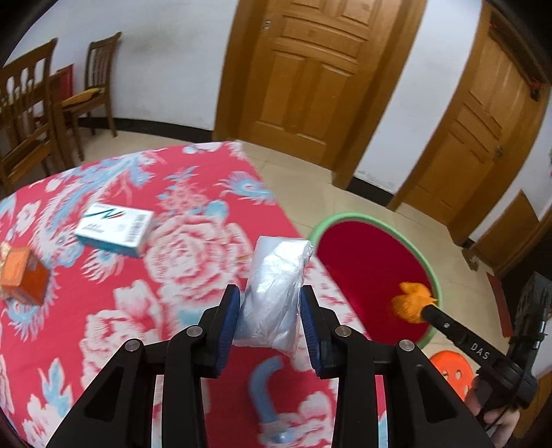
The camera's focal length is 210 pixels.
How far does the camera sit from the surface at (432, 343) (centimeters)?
Approx. 75.1 centimeters.

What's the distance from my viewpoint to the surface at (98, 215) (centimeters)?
Approx. 17.8 centimeters.

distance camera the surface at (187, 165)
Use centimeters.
Approx. 29.8 centimeters.

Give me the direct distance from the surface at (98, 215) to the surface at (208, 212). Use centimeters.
Approx. 13.5 centimeters.

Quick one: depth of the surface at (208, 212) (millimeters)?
Approx. 247 millimeters.

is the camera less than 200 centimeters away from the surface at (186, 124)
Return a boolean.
True

